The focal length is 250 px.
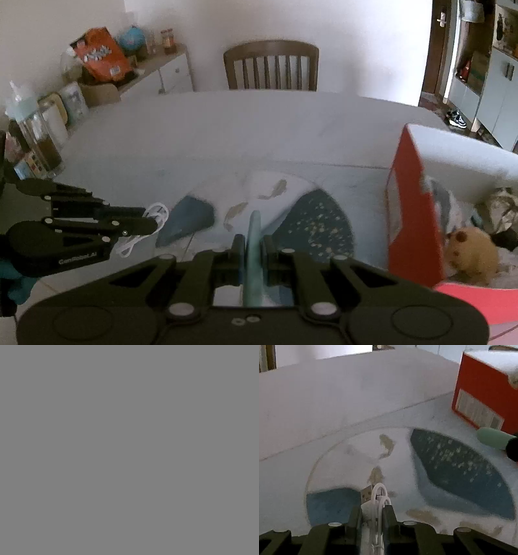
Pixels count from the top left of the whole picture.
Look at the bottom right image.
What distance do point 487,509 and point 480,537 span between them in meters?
0.193

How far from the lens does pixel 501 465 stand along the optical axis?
12.92 inches

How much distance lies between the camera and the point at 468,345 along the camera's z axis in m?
2.145

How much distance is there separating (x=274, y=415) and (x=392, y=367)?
313 mm

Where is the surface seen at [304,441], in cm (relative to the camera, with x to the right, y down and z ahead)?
(-11.4, -1.2, 32.6)

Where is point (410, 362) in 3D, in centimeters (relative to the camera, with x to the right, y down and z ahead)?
(5.7, -22.2, 60.4)

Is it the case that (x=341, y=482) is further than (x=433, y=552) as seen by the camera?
Yes

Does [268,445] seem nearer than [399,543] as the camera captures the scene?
No

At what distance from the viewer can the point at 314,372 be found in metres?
0.509

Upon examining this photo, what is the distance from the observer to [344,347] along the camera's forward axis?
4.258ft

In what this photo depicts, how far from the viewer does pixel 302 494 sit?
25.5 centimetres

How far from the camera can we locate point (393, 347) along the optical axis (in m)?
2.996

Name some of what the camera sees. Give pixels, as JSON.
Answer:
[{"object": "coiled white cable", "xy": [374, 497]}]

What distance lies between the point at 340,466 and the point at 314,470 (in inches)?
1.23

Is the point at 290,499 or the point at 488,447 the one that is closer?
the point at 290,499

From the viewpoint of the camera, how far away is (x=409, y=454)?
325 mm

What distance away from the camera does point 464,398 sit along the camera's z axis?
39.7cm

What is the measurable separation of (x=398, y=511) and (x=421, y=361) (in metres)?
0.486
